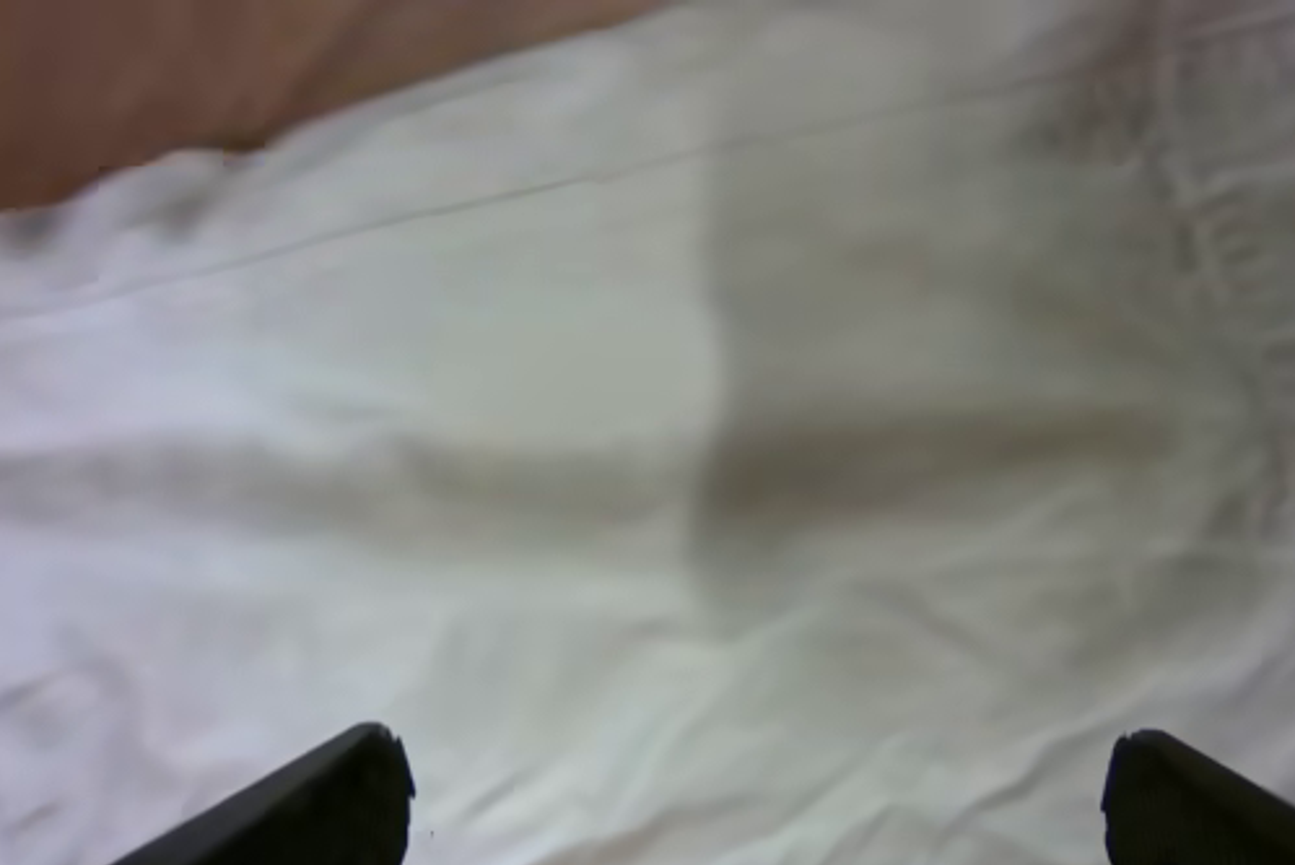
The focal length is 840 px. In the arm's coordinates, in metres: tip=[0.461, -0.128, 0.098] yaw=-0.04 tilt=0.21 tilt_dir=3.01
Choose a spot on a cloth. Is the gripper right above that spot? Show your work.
Cloth: at (766, 419)
Spot straight below the gripper: (853, 447)
Offset right in the picture ≈ -0.019 m
Offset up in the picture ≈ 0.005 m
Picture right, in the arm's axes = (cos(yaw), sin(yaw)) = (cos(-0.04), sin(-0.04)) = (0.999, -0.040)
Picture up, in the arm's axes = (-sin(yaw), cos(yaw)) = (0.040, 0.999)
Move = offset right · picture right + offset up · picture up = -0.019 · (0.999, -0.040) + 0.005 · (0.040, 0.999) = (-0.019, 0.006) m
New position = tip + move = (0.461, -0.128) + (-0.019, 0.006) = (0.442, -0.122) m
Distance to move = √((-0.019)² + 0.006²) = 0.01992 m
Lined up (within 0.02 m)? 0.01992 < 0.02, so yes
